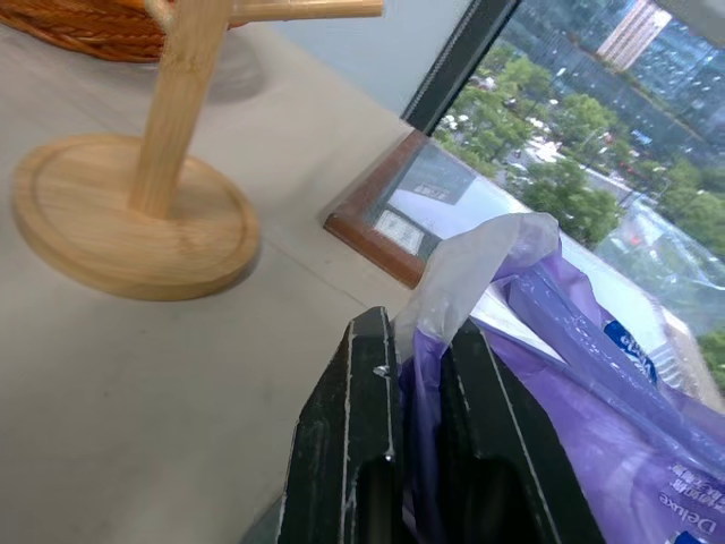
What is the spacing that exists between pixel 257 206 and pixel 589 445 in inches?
10.20

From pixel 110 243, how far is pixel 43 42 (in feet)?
0.656

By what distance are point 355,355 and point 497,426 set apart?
0.077ft

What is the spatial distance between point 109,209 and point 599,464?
0.236 meters

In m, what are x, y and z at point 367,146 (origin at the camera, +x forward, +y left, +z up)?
(0.478, -0.012, 0.133)

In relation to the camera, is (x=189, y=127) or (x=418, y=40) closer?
(x=189, y=127)

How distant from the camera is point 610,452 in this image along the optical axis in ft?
0.301

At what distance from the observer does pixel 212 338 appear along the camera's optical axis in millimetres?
222

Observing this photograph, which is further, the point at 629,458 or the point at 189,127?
the point at 189,127

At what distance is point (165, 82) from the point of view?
0.187 metres

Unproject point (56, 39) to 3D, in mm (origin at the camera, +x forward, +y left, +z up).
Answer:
(293, 199, 154)

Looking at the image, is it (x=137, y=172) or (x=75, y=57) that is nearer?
(x=137, y=172)

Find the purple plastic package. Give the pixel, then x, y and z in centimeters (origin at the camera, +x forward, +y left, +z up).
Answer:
[636, 475], at (9.0, -5.7, -4.2)

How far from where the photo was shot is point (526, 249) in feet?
0.350

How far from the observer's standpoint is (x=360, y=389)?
6.5 centimetres

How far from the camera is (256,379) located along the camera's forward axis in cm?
21.8

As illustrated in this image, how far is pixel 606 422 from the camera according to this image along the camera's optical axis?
0.095 m

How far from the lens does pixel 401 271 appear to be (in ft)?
1.090
